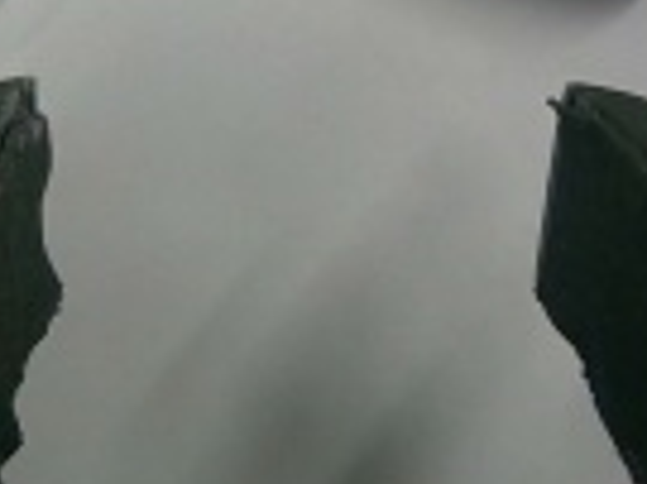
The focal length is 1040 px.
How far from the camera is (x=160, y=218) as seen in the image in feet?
0.454

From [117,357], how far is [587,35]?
3.32 inches

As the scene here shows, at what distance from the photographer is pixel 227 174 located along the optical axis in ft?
0.466

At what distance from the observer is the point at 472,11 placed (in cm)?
15.9

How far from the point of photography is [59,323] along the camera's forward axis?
131mm

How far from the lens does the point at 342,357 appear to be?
0.133 metres

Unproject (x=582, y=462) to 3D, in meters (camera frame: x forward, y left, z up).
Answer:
(0.131, -0.030, -0.026)

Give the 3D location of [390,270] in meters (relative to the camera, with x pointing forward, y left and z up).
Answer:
(0.139, -0.008, -0.003)

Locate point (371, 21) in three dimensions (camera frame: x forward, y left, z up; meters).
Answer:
(0.156, -0.007, 0.033)

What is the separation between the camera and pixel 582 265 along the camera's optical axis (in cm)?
9.6

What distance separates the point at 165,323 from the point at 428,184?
4.1 centimetres

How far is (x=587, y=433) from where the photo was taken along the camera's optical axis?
132mm

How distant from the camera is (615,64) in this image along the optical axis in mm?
157

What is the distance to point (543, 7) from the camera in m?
0.160

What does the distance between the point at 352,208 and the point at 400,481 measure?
0.036 meters
